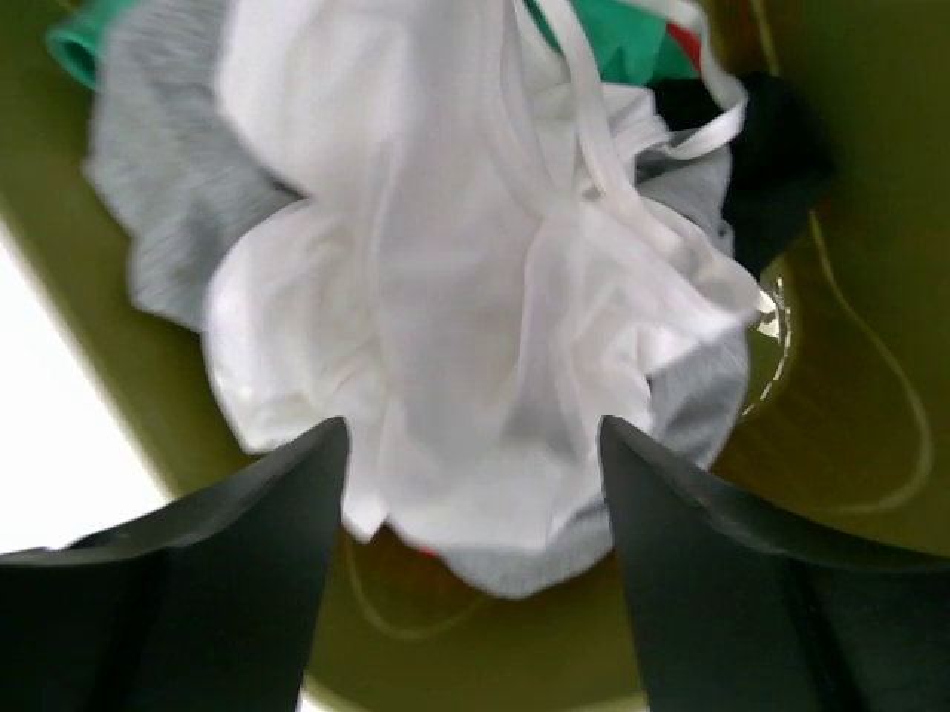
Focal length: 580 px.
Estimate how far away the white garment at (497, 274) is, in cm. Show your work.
True span ≈ 15.1 cm
Endpoints: (218, 270), (751, 279)
Span in pixels = √((751 - 218)² + (279 - 270)²) = 533 px
Depth = focal length × true span / span in pixels = 580 × 15.1 / 533 = 16.4 cm
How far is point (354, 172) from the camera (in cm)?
15.3
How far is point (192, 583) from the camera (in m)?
0.069
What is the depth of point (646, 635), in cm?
10.9
